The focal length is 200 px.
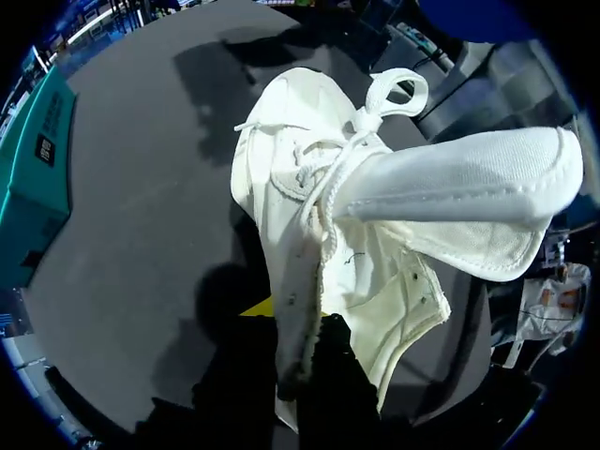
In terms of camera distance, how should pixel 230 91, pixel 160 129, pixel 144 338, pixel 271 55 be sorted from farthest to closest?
pixel 271 55 > pixel 230 91 > pixel 160 129 > pixel 144 338

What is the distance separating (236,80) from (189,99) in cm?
8.1

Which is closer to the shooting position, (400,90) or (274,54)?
(274,54)

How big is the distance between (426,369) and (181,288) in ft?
1.363

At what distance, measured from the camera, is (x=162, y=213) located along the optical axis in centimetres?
19.4

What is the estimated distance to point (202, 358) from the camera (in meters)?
0.174

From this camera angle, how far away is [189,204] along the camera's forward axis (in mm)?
203

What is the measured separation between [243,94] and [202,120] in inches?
2.93

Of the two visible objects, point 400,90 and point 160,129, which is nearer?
point 160,129

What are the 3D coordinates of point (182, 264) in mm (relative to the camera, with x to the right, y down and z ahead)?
(-122, 44, 190)

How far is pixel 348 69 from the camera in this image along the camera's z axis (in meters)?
0.300

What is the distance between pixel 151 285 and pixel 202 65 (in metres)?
0.360

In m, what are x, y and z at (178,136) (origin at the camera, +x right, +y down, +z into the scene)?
(-0.152, -0.117, 0.213)

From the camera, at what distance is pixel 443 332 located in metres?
0.244

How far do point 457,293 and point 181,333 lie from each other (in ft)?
1.475

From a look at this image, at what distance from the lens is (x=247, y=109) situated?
238 millimetres

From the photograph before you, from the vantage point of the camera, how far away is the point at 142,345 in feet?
0.516

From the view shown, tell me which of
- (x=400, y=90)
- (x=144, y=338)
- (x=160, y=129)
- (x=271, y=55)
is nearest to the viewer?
(x=144, y=338)

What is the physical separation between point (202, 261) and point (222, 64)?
326mm

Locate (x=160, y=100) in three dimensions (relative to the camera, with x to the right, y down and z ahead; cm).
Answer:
(-20.9, -19.5, 21.4)

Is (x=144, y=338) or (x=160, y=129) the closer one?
(x=144, y=338)

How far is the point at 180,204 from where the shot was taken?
20.1 centimetres

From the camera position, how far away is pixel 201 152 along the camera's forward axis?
8.49 inches
